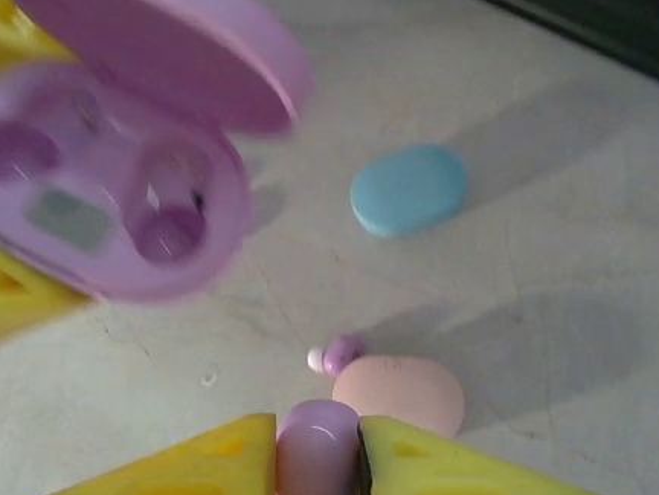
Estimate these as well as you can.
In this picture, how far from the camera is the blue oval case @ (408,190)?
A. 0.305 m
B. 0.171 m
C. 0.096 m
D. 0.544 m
A
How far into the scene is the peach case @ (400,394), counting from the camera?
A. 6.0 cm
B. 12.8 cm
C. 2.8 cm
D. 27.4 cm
D
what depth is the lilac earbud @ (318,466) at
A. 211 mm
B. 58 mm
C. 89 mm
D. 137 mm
C
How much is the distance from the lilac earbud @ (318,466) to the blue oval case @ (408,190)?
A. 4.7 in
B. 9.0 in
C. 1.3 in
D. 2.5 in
B
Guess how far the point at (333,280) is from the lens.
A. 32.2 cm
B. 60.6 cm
A
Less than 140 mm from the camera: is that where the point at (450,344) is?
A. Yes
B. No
B
